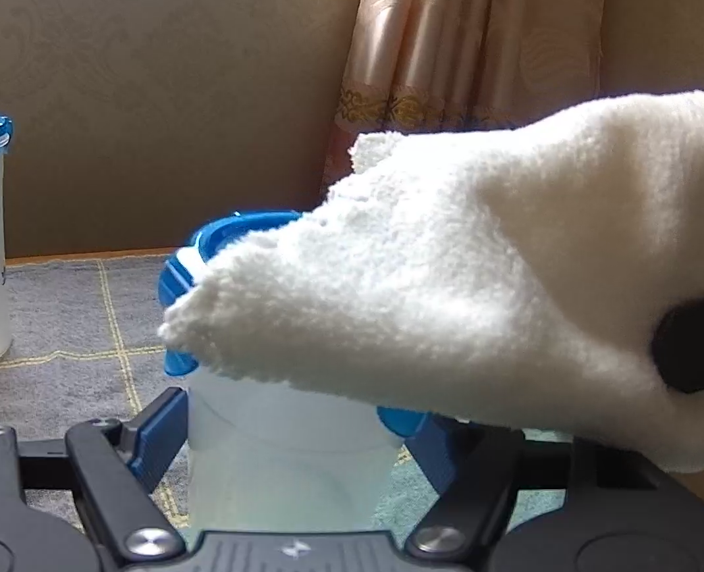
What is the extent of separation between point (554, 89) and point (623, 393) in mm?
910

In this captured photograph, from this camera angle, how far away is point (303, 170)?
0.825 meters

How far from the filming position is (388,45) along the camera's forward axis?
0.664 metres

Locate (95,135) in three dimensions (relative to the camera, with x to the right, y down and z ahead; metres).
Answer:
(-0.350, -0.209, 0.588)

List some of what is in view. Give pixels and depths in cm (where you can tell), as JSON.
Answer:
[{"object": "blue clip-lock lid", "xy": [228, 234]}, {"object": "container", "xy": [288, 451]}, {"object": "white fleecy towel", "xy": [498, 273], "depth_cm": 8.2}, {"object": "grey checked cloth", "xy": [83, 312], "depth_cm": 35.9}]

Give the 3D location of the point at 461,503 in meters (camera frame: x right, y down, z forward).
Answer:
(0.019, 0.035, 0.074)

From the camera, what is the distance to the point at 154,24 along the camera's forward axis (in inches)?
22.38

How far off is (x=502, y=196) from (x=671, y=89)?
1.077 metres

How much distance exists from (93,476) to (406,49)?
0.719 meters

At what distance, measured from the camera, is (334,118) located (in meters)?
0.816

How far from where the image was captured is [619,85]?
905 mm

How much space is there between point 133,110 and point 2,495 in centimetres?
66.4

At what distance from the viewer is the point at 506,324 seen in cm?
7.9

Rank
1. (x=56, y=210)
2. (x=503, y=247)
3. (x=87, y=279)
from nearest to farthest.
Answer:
(x=503, y=247)
(x=87, y=279)
(x=56, y=210)

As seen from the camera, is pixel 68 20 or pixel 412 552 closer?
pixel 412 552

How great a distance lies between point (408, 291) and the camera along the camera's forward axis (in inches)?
3.17

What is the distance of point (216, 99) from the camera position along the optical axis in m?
0.677

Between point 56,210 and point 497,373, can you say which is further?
point 56,210
